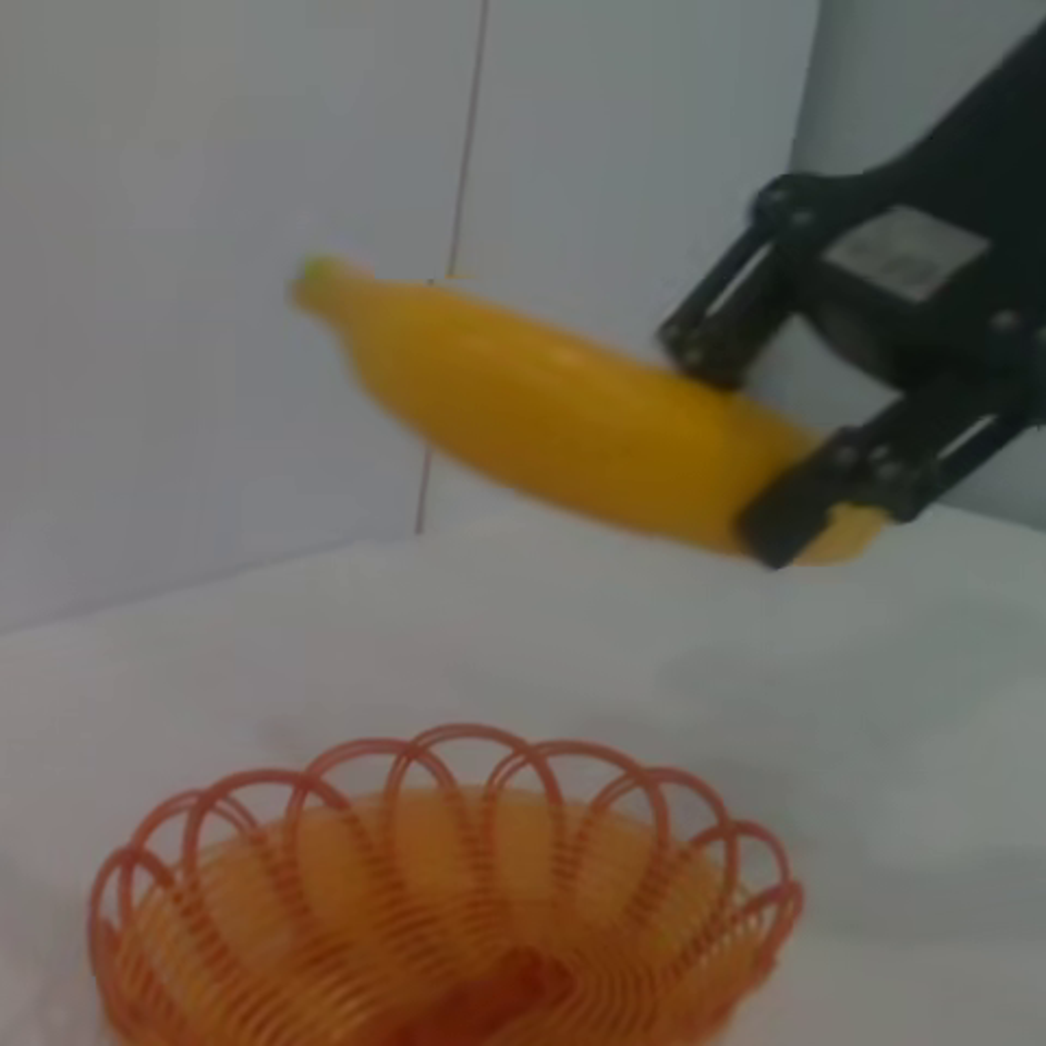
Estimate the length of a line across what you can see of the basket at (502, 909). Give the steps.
Actual size ≈ 18.8 cm
Edge pixels: (96, 885), (798, 885)
Size in the image = 798 − 96 = 702 px
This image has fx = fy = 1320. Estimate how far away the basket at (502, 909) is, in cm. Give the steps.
Distance from the camera = focal length × actual size / size in the image = 1320 × 18.8 / 702 = 35.4 cm
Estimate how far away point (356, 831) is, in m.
0.343
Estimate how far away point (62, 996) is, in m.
0.331
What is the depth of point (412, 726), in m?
0.490
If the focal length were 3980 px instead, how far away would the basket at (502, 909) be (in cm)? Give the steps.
Distance from the camera = focal length × actual size / size in the image = 3980 × 18.8 / 702 = 106.6 cm
